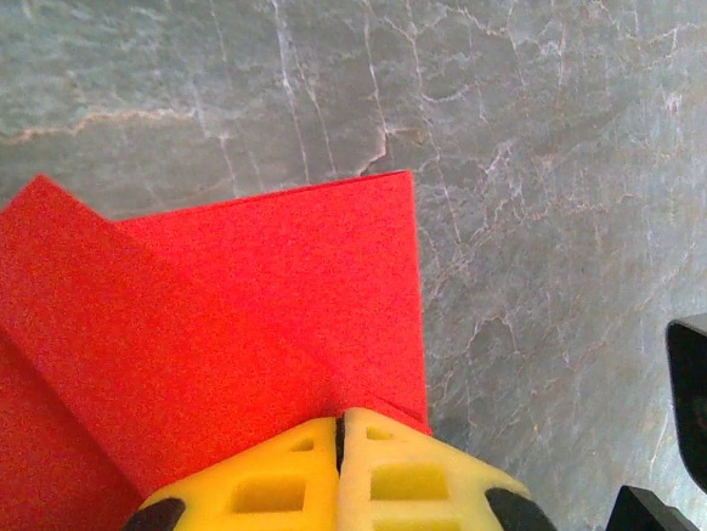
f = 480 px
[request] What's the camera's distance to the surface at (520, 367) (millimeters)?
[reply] 149 mm
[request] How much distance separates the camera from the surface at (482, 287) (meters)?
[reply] 0.130 m
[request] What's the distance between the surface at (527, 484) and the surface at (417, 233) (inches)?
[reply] 4.1 in
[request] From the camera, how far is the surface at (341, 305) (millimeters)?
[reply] 90 mm
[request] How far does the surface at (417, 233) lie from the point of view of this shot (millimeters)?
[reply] 109 mm
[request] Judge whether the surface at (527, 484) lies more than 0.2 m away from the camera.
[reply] no
